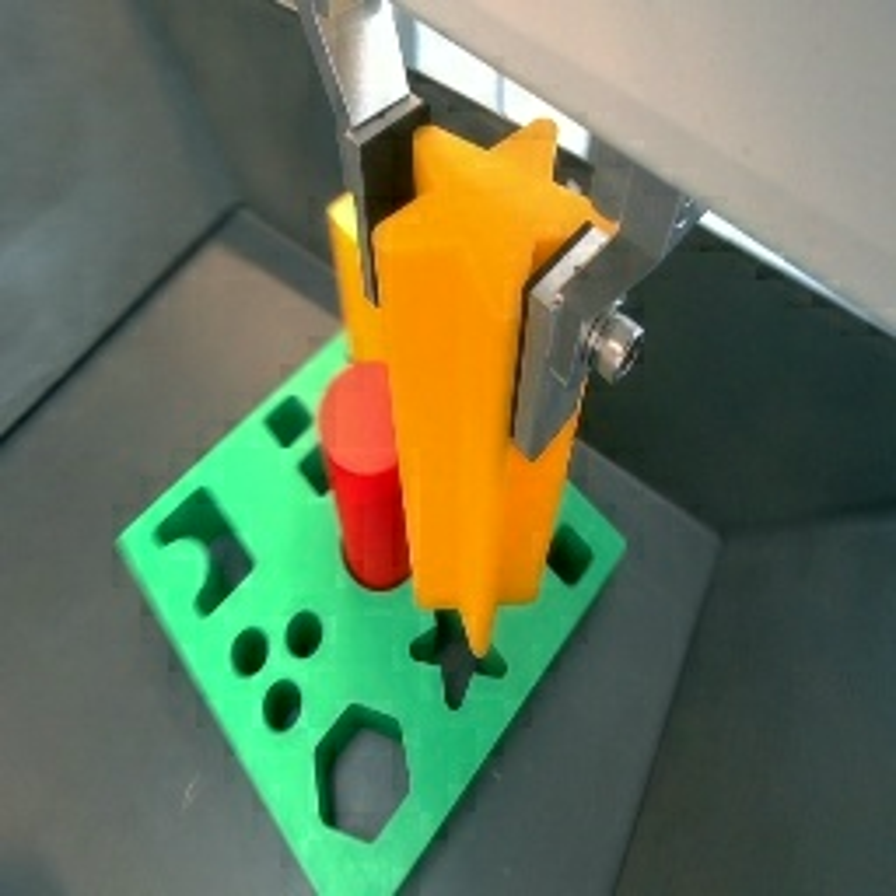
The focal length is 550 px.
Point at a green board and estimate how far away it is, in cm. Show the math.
Position in the image: (253, 512)
Edges: (164, 497), (502, 728)
Size in pixels = √((502 − 164)² + (728 − 497)²) = 409 px
True size ≈ 23.7 cm
Depth = focal length × true size / size in pixels = 550 × 23.7 / 409 = 31.9 cm
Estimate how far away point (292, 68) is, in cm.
41.9
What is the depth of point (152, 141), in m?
0.50
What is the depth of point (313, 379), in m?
0.40
